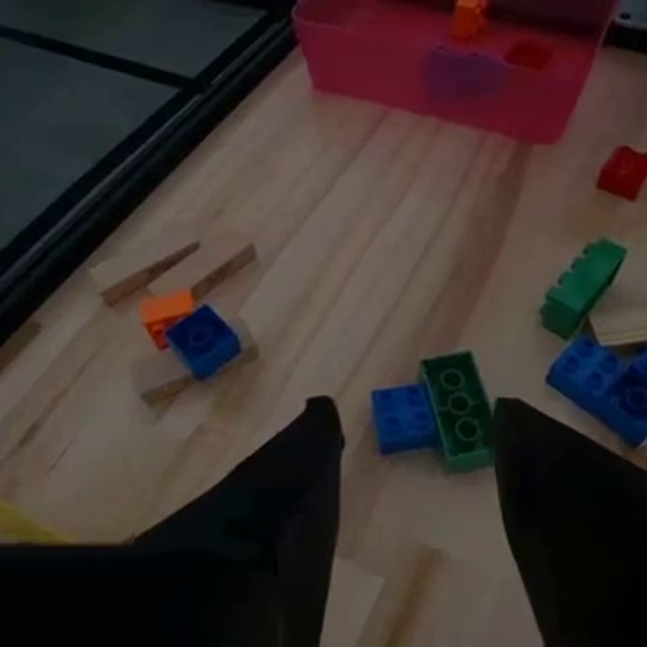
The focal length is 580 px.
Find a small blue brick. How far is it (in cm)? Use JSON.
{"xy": [403, 419], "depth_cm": 32.5}
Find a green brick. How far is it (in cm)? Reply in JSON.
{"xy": [450, 376], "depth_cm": 33.8}
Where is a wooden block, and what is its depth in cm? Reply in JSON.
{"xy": [119, 275], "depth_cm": 40.1}
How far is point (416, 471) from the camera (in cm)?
32.8
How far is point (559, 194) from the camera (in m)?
0.450
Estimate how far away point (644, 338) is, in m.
0.354
